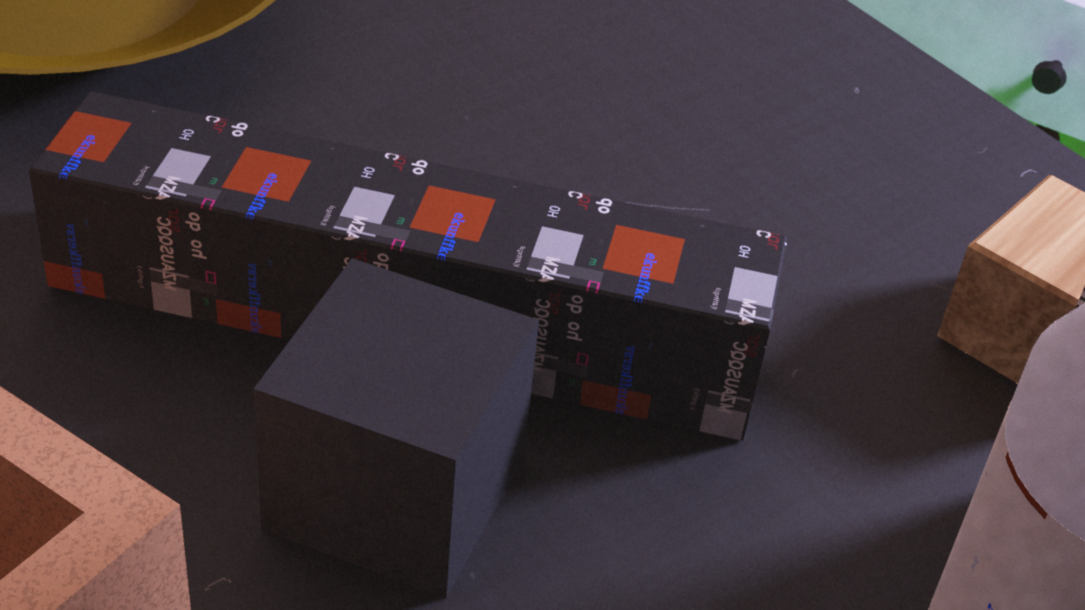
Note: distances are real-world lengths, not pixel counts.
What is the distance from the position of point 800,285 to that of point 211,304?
0.177 metres

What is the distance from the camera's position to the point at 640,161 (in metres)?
0.543

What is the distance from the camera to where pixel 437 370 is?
15.44 inches

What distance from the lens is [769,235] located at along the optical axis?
0.451m

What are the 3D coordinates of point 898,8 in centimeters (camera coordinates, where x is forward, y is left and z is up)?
(139.6, -30.3, 25.2)

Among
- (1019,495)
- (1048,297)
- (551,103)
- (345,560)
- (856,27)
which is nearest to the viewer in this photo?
(1019,495)

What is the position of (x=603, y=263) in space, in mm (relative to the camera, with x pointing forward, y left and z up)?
(437, -16, 11)

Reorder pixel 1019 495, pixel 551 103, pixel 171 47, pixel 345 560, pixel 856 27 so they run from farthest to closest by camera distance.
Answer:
1. pixel 856 27
2. pixel 551 103
3. pixel 171 47
4. pixel 345 560
5. pixel 1019 495

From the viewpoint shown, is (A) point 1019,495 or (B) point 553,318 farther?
(B) point 553,318

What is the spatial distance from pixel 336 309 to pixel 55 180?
98 millimetres

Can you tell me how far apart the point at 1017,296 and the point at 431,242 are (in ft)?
0.543

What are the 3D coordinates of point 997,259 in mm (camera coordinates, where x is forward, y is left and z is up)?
(462, -128, 13)

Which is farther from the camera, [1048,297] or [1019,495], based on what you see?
[1048,297]

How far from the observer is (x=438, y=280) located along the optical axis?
1.440 feet

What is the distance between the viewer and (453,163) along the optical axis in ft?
1.753

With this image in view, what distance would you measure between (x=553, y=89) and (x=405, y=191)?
131 mm

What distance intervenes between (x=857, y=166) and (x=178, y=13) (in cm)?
24.1

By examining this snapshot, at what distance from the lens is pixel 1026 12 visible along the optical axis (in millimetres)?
1337

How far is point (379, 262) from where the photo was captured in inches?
17.31

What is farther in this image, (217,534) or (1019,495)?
(217,534)

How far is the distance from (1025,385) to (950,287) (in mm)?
192

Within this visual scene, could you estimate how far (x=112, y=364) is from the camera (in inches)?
17.94

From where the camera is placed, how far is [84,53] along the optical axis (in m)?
0.555
